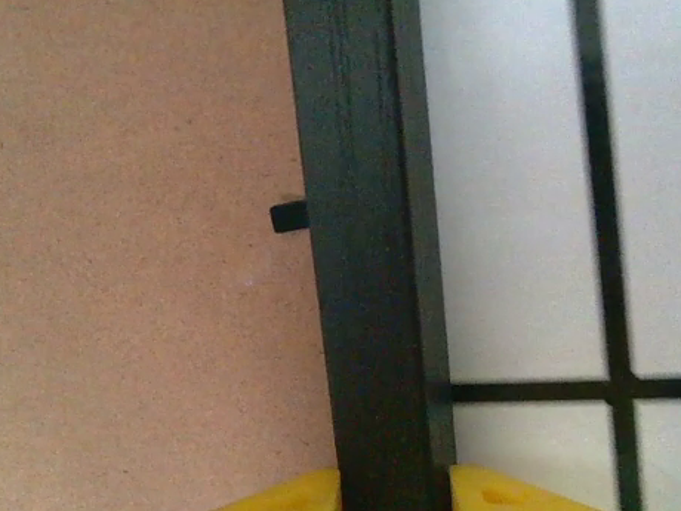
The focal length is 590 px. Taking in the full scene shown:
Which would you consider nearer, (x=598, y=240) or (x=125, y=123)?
(x=598, y=240)

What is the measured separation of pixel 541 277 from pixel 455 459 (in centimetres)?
3.2

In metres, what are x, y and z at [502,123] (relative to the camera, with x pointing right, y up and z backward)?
(0.024, 0.019, -0.086)

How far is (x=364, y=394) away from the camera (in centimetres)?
8.1

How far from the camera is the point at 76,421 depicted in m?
0.128

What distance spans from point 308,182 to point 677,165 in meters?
0.050

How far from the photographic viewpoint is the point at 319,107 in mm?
77

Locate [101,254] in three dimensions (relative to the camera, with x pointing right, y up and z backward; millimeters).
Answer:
(-47, 0, -118)

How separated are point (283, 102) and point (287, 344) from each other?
0.135 feet

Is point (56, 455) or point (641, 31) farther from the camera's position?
point (56, 455)

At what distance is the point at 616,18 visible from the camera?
0.078 metres

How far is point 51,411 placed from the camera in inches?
5.13

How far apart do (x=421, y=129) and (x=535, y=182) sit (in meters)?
0.019

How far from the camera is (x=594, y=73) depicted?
0.262 ft

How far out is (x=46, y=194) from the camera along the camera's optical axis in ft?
0.398

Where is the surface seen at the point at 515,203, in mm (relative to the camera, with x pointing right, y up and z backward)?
(26, 8, -87)

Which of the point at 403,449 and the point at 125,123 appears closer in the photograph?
the point at 403,449

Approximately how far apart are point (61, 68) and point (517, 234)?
3.54 inches

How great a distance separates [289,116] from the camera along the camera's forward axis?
98 millimetres

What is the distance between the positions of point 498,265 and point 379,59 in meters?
0.036

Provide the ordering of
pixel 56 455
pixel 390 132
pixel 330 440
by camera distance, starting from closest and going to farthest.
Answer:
pixel 390 132 < pixel 330 440 < pixel 56 455

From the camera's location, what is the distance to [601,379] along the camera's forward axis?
85 millimetres

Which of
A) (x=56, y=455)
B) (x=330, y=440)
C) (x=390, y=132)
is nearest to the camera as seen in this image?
(x=390, y=132)
